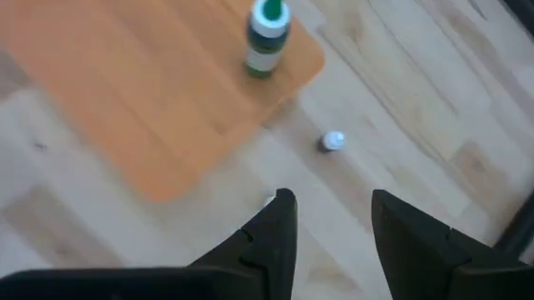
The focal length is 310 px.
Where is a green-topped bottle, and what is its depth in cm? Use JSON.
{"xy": [269, 16], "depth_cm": 23.0}
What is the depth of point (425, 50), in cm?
37.6
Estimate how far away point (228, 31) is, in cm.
32.2
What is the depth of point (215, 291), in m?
0.036
